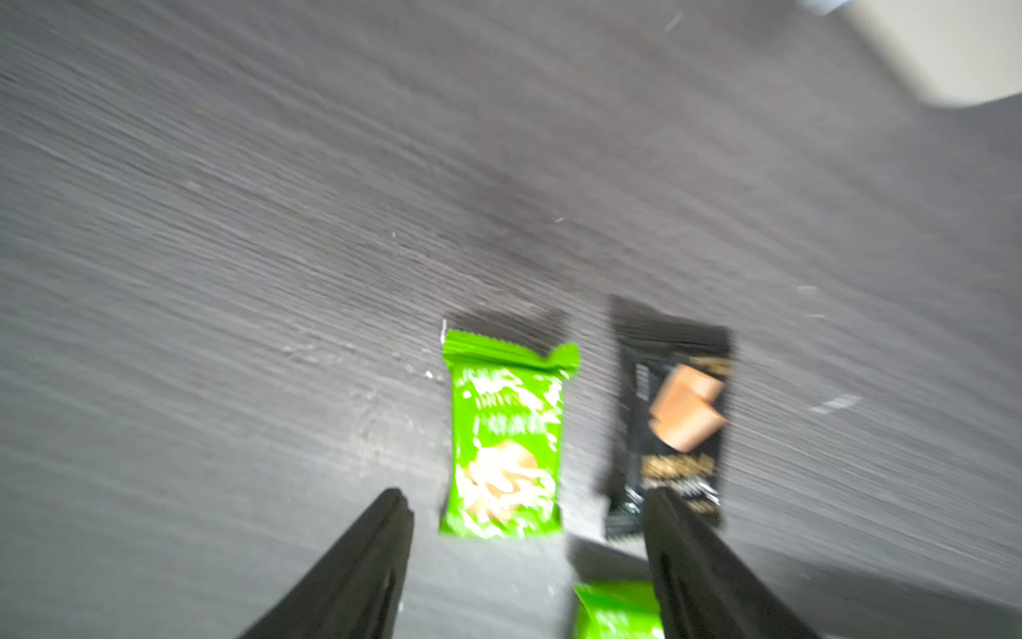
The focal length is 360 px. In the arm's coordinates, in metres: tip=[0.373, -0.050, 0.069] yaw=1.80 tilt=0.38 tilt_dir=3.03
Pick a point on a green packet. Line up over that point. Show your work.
Green packet: at (505, 384)
Spot straight below the gripper: (501, 434)
Offset right in the picture ≈ 0.001 m
Offset up in the picture ≈ 0.019 m
Picture right, in the arm's axes = (cos(yaw), sin(yaw)) = (cos(1.80), sin(1.80)) = (-0.227, 0.974)
Picture up, in the arm's axes = (-sin(yaw), cos(yaw)) = (-0.974, -0.227)
Move = offset right × picture right + offset up × picture up = 0.001 × (-0.227, 0.974) + 0.019 × (-0.974, -0.227) = (-0.019, -0.003) m
Target = tip + move = (0.373, -0.050) + (-0.019, -0.003) = (0.354, -0.053) m
Length of the move = √((-0.019)² + (-0.003)²) = 0.019 m
Lined up before the move (within 0.02 m)? 0.019 < 0.02, so yes
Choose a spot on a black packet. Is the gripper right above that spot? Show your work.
Black packet: at (665, 342)
Spot straight below the gripper: (501, 434)
Offset right in the picture ≈ 0.069 m
Offset up in the picture ≈ 0.031 m
Picture right, in the arm's axes = (cos(yaw), sin(yaw)) = (cos(1.80), sin(1.80)) = (-0.227, 0.974)
Picture up, in the arm's axes = (-sin(yaw), cos(yaw)) = (-0.974, -0.227)
Move = offset right × picture right + offset up × picture up = 0.069 × (-0.227, 0.974) + 0.031 × (-0.974, -0.227) = (-0.046, 0.060) m
Target = tip + move = (0.373, -0.050) + (-0.046, 0.060) = (0.327, 0.010) m
Length of the move = √((-0.046)² + 0.060²) = 0.076 m
Lined up (within 0.02 m)? 0.076 ≥ 0.02, so no
